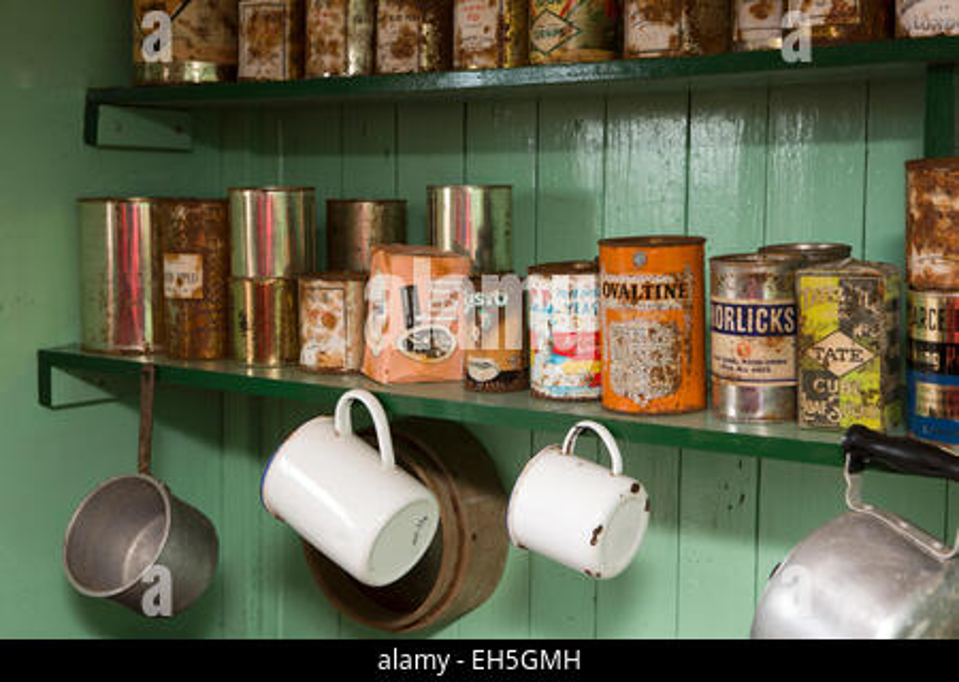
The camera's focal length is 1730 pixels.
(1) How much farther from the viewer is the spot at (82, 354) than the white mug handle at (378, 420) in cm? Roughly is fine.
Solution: 20 centimetres more distance.
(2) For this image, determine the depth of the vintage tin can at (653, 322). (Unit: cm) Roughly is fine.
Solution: Looks like 120 centimetres.
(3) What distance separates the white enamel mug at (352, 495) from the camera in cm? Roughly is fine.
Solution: It's about 125 centimetres away.
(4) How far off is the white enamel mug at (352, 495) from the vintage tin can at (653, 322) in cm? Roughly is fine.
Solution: Best guess: 25 centimetres.
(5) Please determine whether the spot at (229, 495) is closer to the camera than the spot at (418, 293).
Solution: no
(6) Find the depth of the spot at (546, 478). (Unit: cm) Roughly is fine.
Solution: It's about 122 centimetres away.
